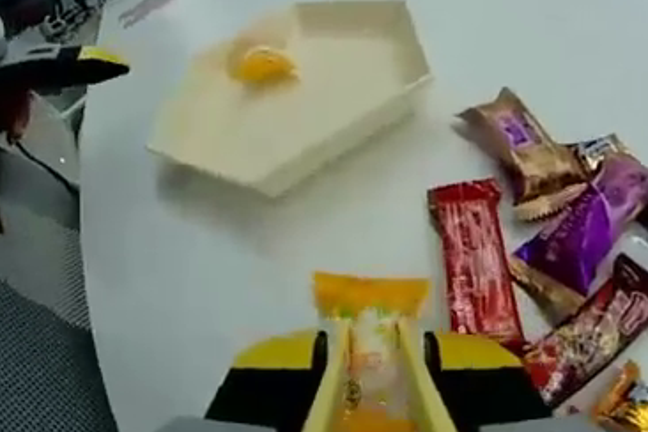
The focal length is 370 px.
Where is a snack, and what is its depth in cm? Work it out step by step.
Pixel: (462, 208)
Edges: (446, 274), (506, 264)
Apparent size = sqrt((506 - 446)**2 + (274 - 264)**2) = 61 px
True size ~ 2.5 cm
Distance = focal length * true size / apparent size = 370 * 2.5 / 61 = 15.2 cm
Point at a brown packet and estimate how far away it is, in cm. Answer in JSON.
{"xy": [546, 172], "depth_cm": 16.4}
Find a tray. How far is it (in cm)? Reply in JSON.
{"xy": [262, 138], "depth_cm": 24.2}
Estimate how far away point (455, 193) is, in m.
0.174
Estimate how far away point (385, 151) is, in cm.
21.7
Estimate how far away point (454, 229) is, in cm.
15.9
